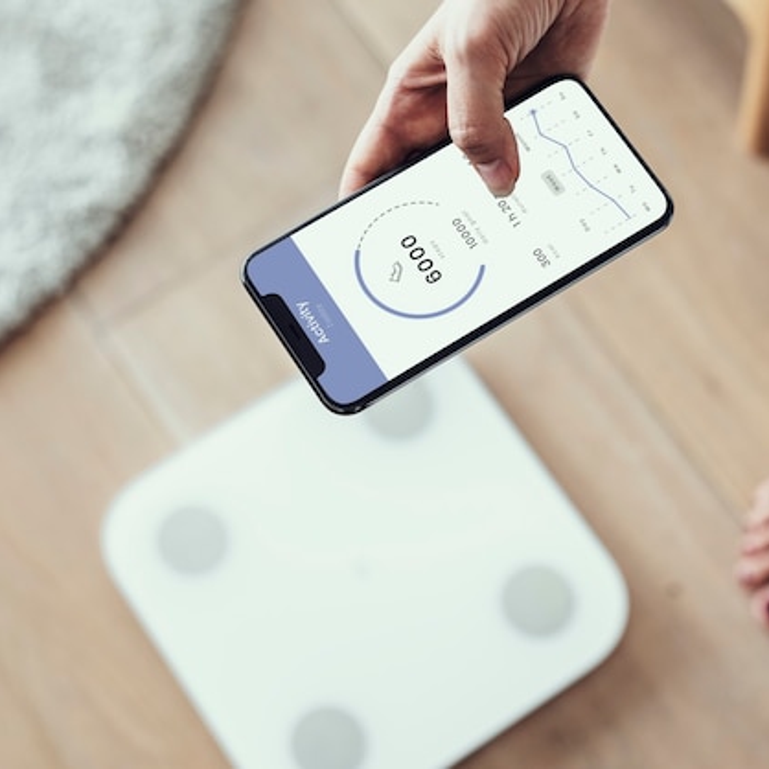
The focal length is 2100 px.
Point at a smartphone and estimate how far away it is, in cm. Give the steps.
Pixel: (453, 251)
Endpoints: (280, 339), (637, 155)
Span in pixels = sqrt((637 - 280)^2 + (339 - 155)^2) = 402 px
Physical span ≈ 13.7 cm
Depth = focal length * physical span / span in pixels = 2100 * 13.7 / 402 = 71.6 cm
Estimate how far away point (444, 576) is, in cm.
97.7
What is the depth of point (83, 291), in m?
1.035
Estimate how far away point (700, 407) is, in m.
1.005
